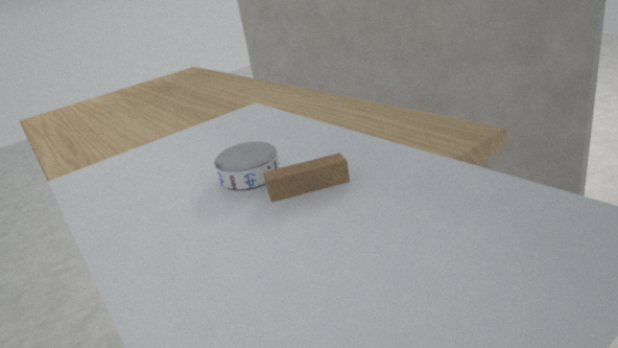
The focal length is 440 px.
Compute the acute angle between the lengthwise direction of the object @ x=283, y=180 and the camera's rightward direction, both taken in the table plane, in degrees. 15 deg
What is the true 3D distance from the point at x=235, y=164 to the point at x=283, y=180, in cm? 7.5 centimeters
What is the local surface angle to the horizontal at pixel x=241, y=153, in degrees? 0 deg
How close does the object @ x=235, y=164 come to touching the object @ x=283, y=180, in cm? 1.7 centimeters
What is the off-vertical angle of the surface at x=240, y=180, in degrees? 0 deg
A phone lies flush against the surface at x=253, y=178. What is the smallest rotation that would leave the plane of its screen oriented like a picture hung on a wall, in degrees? 0 deg
